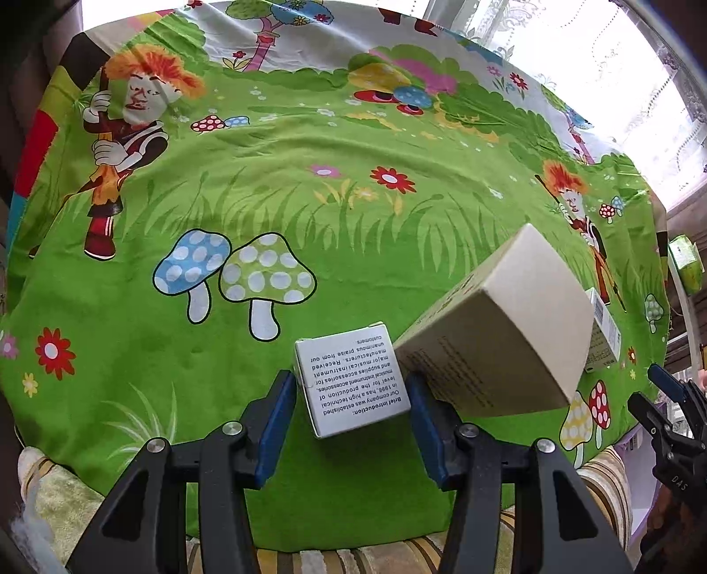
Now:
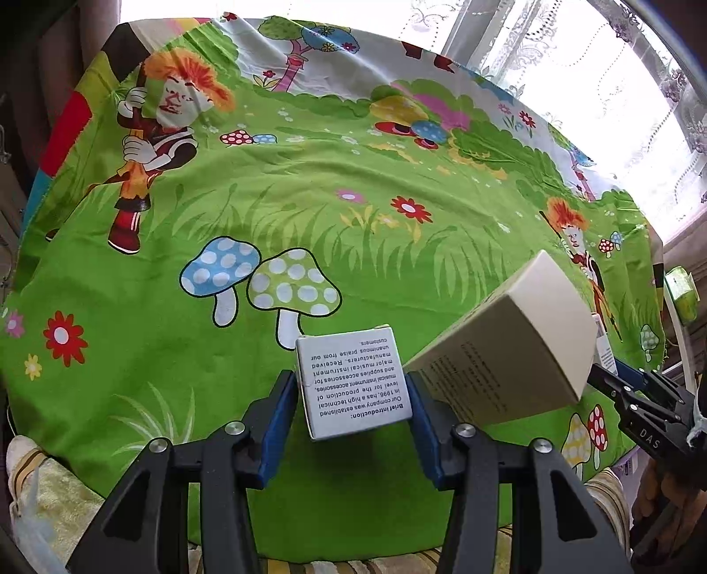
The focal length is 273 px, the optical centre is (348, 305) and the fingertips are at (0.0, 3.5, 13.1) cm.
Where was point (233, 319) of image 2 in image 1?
[207, 314]
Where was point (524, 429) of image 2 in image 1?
[524, 417]
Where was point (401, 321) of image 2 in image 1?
[382, 302]
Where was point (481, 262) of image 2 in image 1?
[470, 230]
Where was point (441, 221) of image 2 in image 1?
[425, 190]
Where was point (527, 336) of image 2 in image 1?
[510, 334]
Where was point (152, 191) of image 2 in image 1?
[123, 193]
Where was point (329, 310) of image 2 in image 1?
[304, 295]
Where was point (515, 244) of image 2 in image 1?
[508, 211]
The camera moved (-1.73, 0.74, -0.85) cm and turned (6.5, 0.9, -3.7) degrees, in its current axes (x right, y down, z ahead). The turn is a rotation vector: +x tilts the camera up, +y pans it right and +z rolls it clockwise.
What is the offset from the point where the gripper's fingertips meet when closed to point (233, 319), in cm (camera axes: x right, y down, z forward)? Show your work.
Match in image 1: (207, 314)
Lens distortion: too large to triangulate
Estimated depth ≈ 14.6 cm
Right of the camera ≈ -6.6 cm
Down from the camera ≈ 0.8 cm
Offset = (right, down, depth) − fingertips = (-6.6, 0.8, 14.6) − (0.0, 3.5, 13.1) = (-6.6, -2.7, 1.5) cm
Between the fingers? no
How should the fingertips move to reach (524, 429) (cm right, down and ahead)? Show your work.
Match in image 1: (524, 417)
Lens distortion: too large to triangulate
Estimated depth ≈ 15.9 cm
Right of the camera ≈ 13.3 cm
Down from the camera ≈ 9.4 cm
Offset = (right, down, depth) − fingertips = (13.3, 9.4, 15.9) − (0.0, 3.5, 13.1) = (13.3, 5.9, 2.8) cm
Between the fingers? no
